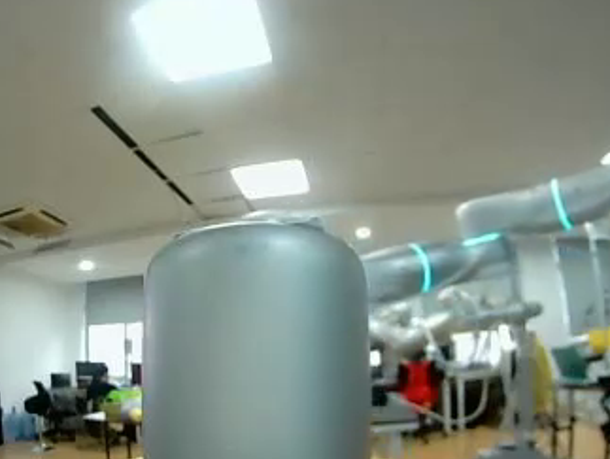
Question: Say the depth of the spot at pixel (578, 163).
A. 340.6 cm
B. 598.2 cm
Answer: A. 340.6 cm

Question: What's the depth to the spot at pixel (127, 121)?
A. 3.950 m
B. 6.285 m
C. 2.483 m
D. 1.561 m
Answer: C. 2.483 m

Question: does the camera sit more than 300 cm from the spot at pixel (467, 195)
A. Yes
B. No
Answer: A. Yes

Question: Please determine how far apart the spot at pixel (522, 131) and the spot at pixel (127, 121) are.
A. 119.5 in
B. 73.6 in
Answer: A. 119.5 in

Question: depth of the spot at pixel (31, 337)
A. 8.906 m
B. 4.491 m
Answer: B. 4.491 m

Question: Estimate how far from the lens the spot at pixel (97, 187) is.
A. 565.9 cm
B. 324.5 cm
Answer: B. 324.5 cm

